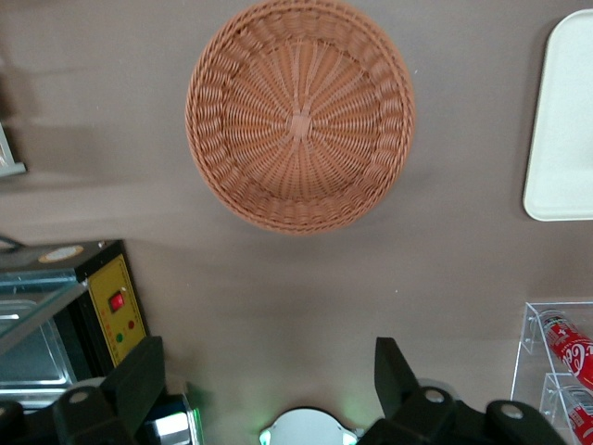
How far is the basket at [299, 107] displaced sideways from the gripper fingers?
0.015 m to the right
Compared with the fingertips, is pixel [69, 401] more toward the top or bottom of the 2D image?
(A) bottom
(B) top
(A)
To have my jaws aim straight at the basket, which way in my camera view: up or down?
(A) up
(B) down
(A)
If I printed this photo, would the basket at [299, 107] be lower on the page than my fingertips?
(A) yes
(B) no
(B)
